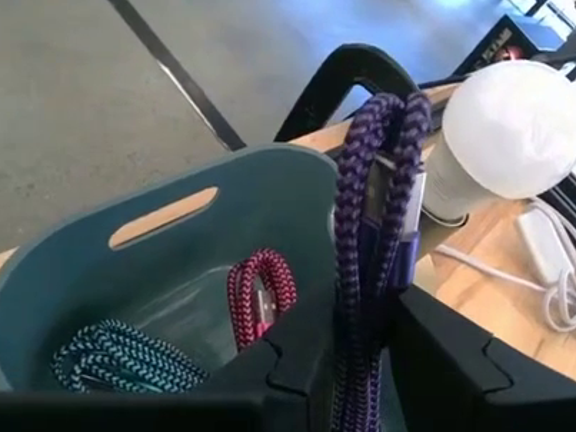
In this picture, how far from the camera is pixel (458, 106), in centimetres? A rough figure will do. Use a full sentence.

From the viewpoint of this photo, pixel (458, 106) is 18 centimetres away.

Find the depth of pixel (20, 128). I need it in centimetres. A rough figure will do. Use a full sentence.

The camera is separated from pixel (20, 128) by 125 centimetres.

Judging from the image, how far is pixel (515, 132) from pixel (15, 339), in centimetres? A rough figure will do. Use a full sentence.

Measured point to point, pixel (515, 132) and pixel (15, 339) are 18 centimetres apart.

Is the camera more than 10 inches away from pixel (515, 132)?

no

